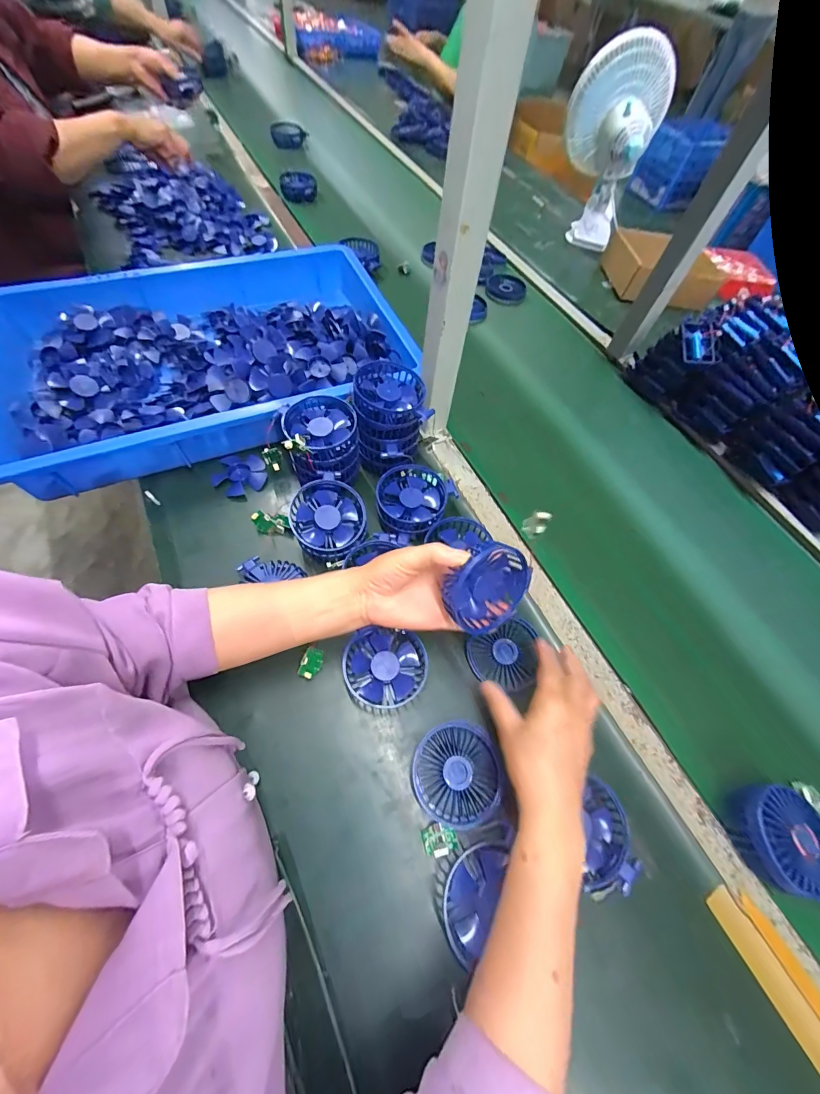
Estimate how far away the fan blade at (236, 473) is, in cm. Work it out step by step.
Edge pixels: (211, 476), (268, 476)
Real size ≈ 7.9 cm
Size in the image = 268 − 211 = 57 px
Focal length ≈ 400 px
Depth = focal length × real size / size in the image = 400 × 7.9 / 57 = 55.4 cm
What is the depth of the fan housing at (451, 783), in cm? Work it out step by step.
Edge pixels: (458, 721), (458, 831)
Real size ≈ 11.1 cm
Size in the image = 831 − 721 = 110 px
Depth = focal length × real size / size in the image = 400 × 11.1 / 110 = 40.4 cm
